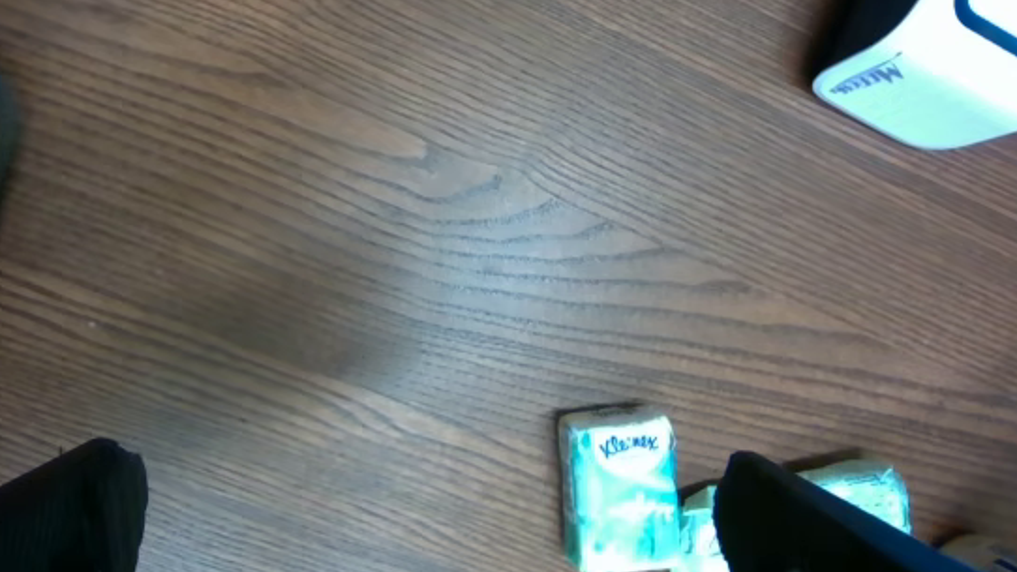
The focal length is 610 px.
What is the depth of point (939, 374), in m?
0.341
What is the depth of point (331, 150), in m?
0.287
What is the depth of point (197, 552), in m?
0.289
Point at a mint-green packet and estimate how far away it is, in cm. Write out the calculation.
Location: (616, 439)
Edge pixels: (564, 495), (676, 488)
Size in the image = sqrt((676 - 564)^2 + (495 - 488)^2) = 112 px
Actual size: about 5.2 cm
Depth = focal length * actual size / size in the image = 610 * 5.2 / 112 = 28.3 cm
